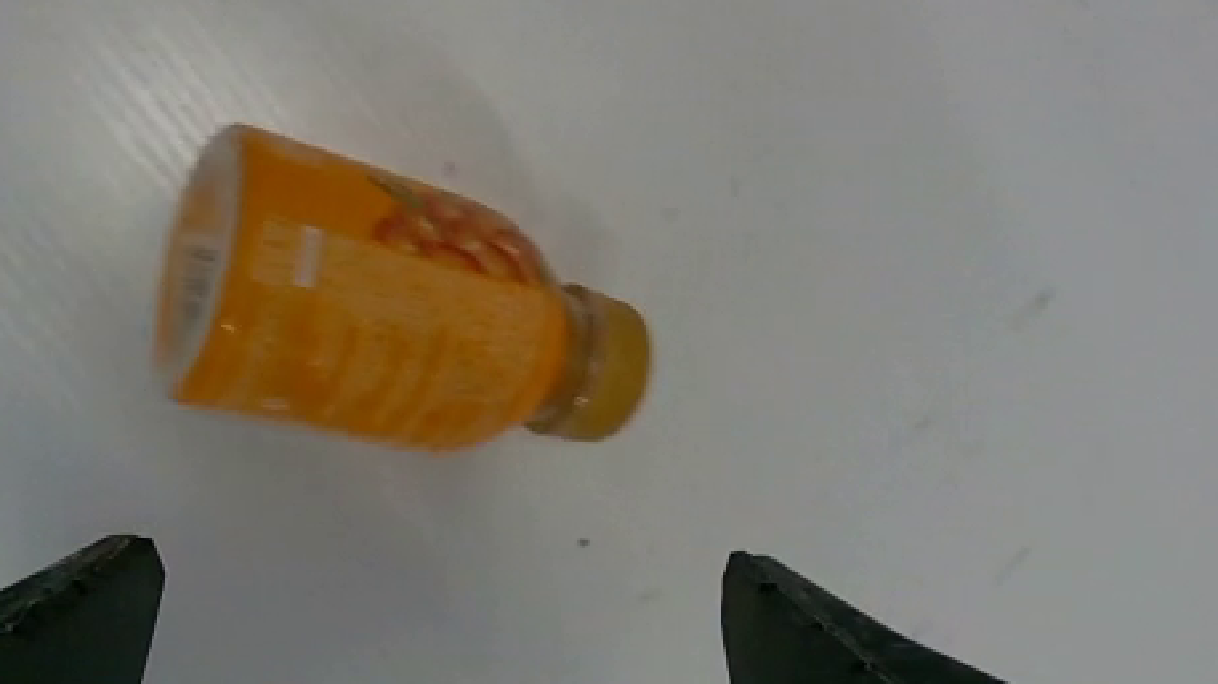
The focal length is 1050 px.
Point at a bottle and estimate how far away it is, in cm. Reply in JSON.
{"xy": [349, 296], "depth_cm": 21.5}
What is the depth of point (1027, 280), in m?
0.33
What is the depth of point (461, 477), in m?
0.30
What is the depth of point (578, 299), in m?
0.27
